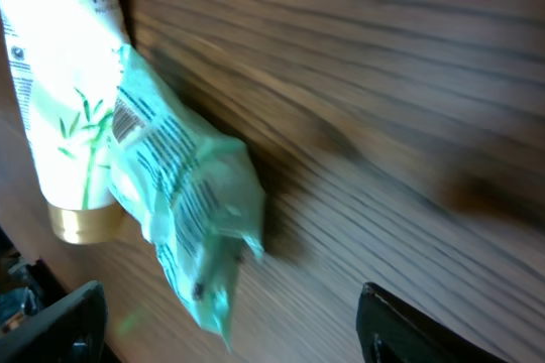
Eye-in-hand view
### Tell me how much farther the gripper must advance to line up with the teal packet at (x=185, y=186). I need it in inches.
1.4 in.

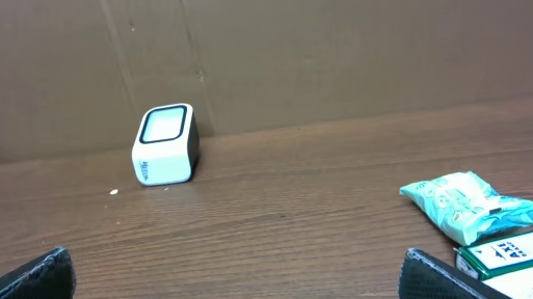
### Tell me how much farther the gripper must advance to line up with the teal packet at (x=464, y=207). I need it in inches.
7.0 in.

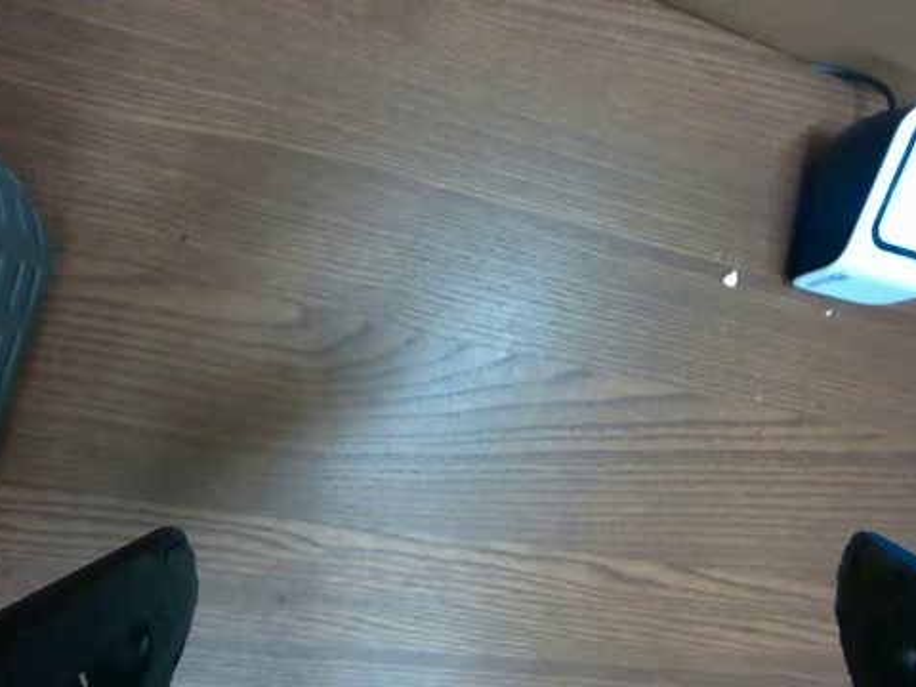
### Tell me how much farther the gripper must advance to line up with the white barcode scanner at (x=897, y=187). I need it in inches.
12.5 in.

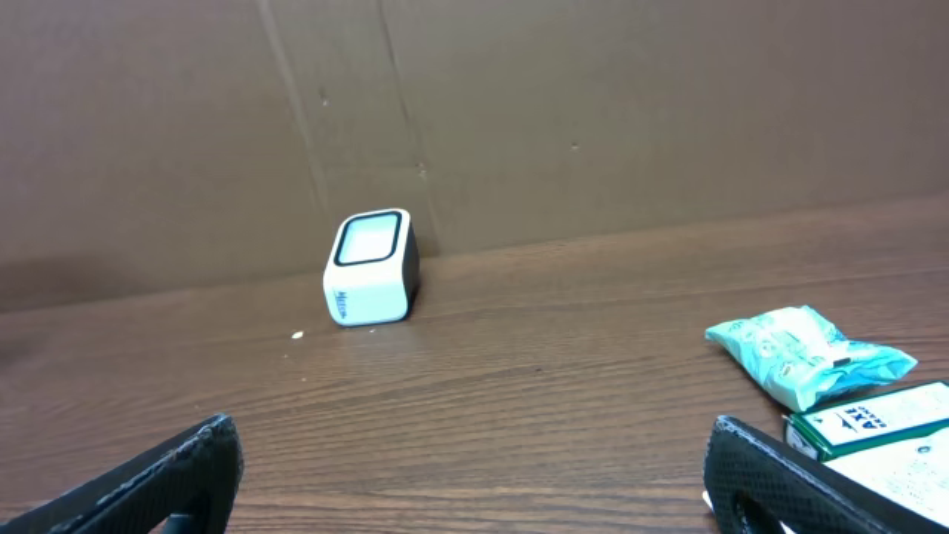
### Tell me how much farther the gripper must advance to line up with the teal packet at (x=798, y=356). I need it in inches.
7.0 in.

